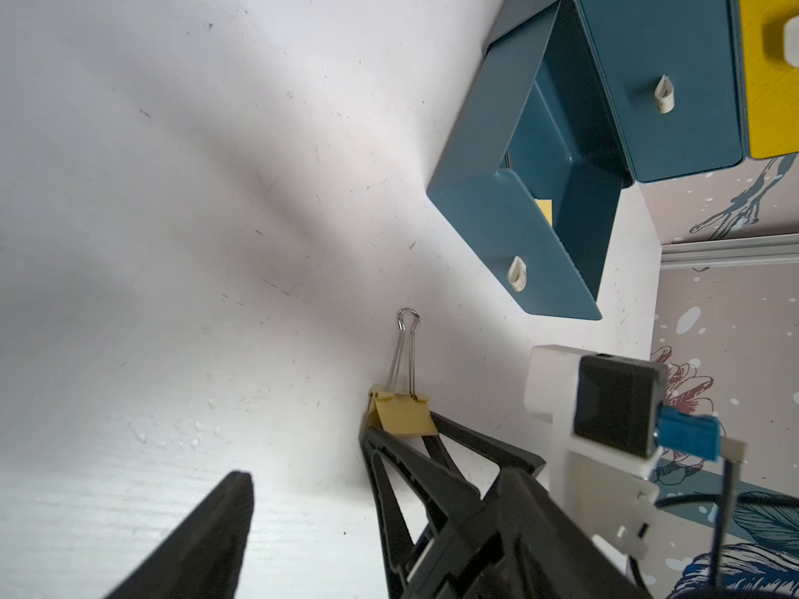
Is the pale yellow binder clip at 398,413 located on the left relative to the gripper in this image?
[A] No [B] Yes
A
6 inches forward along the gripper axis — would that still leave it short of the pale yellow binder clip at 398,413?
[A] No [B] Yes
A
